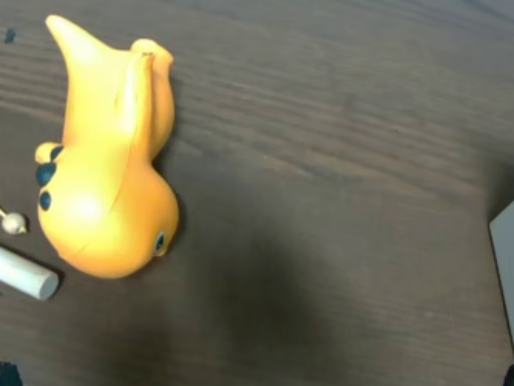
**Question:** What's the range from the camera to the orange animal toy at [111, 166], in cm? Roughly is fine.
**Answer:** 23

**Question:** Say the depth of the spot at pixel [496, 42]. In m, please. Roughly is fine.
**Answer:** 0.44

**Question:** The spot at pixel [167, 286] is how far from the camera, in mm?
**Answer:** 271

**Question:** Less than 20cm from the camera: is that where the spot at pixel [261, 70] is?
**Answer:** No

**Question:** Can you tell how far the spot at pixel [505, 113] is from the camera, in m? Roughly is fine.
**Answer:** 0.39

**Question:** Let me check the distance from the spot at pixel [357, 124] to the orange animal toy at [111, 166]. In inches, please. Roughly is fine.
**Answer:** 8

